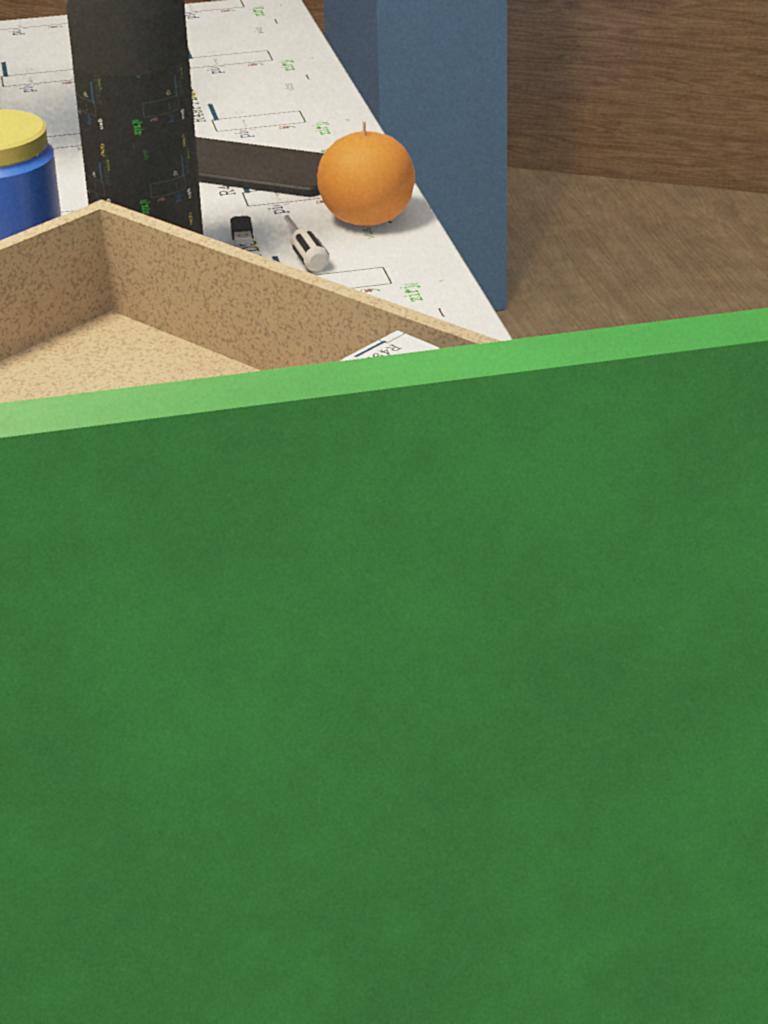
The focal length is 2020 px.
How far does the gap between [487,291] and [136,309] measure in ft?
6.909

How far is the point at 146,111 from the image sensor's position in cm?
129.9

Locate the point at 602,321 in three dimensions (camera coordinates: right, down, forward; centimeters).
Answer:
(36.3, -31.6, 336.0)

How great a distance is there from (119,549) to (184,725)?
0.065m

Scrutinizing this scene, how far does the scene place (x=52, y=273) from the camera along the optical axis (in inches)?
50.44

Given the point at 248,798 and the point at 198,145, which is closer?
the point at 248,798

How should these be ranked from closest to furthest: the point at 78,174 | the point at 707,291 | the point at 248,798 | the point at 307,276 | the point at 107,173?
the point at 248,798 < the point at 307,276 < the point at 107,173 < the point at 78,174 < the point at 707,291

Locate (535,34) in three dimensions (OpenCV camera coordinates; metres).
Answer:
(0.285, -0.899, 3.807)

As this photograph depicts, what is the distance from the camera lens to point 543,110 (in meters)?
3.877

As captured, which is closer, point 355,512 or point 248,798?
point 355,512

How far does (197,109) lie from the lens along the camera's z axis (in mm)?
1667

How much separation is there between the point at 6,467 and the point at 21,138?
84.9 cm

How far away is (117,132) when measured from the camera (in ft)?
4.283

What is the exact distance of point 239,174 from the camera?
151.9 cm

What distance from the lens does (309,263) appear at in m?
1.374

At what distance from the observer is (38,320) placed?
128.5 centimetres

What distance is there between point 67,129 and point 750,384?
1150 millimetres

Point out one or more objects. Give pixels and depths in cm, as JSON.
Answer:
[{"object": "screwdriver", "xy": [308, 247], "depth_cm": 137.4}]
